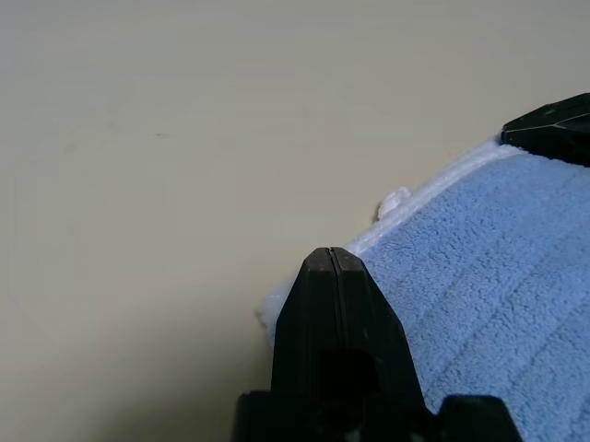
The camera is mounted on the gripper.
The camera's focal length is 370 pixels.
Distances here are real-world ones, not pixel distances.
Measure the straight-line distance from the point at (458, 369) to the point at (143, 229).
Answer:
11.9 centimeters
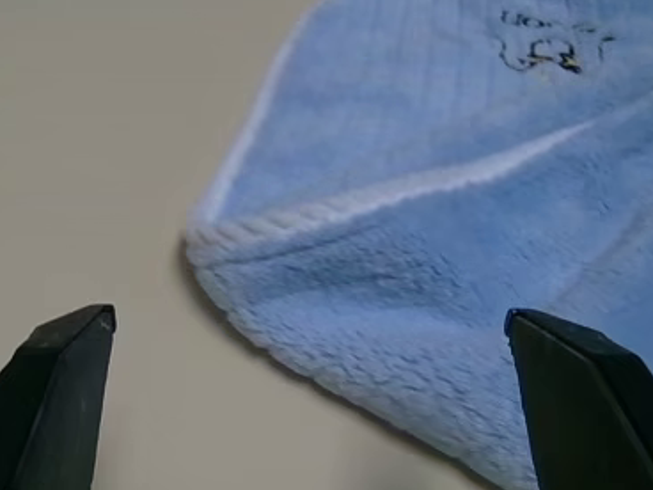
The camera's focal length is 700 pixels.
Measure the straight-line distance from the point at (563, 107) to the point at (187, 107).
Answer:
15.1 centimeters
